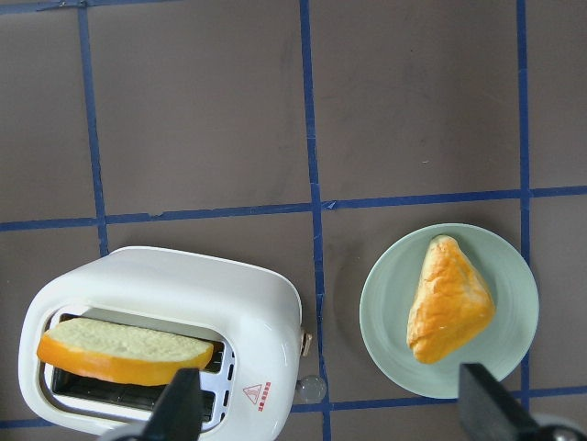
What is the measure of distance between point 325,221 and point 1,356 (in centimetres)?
41.9

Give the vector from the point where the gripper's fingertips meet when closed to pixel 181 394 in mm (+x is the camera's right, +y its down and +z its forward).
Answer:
(-45, -8, -36)

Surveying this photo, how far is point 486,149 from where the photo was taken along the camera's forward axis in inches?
18.81

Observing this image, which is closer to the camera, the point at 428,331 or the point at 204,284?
the point at 204,284

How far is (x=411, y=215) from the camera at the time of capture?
485 millimetres

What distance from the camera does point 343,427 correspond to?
0.508 metres

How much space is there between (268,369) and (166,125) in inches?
11.50

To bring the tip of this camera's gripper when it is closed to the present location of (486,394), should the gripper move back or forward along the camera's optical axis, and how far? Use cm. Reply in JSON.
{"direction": "back", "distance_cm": 3.5}

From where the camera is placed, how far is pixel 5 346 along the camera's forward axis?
0.502 metres

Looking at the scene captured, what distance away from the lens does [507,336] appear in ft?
1.590

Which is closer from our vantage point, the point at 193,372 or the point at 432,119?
the point at 193,372

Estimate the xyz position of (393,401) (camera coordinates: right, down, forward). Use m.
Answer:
(0.112, 0.218, 0.504)

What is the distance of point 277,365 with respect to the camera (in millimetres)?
334

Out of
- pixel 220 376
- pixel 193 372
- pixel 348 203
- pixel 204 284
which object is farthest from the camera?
pixel 348 203

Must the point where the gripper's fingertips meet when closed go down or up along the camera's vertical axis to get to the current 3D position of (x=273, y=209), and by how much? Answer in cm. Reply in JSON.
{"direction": "up", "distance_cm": 7.0}

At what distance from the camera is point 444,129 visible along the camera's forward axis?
47.6 cm

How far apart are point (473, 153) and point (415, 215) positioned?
0.095m

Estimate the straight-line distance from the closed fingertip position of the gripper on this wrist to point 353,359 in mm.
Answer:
361

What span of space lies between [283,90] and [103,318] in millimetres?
294

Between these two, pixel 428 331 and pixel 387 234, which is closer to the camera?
pixel 428 331

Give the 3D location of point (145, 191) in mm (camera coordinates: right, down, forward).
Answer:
(-175, -30, 482)

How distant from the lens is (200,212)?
484 millimetres

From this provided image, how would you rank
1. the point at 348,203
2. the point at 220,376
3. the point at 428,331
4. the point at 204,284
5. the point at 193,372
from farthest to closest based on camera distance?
the point at 348,203 > the point at 428,331 > the point at 204,284 > the point at 220,376 > the point at 193,372

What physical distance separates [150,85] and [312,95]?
0.590 ft

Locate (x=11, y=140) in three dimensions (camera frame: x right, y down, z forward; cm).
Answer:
(-32.5, -8.8, 47.7)

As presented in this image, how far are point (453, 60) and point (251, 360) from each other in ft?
1.243

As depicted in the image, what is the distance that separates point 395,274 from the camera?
1.582ft
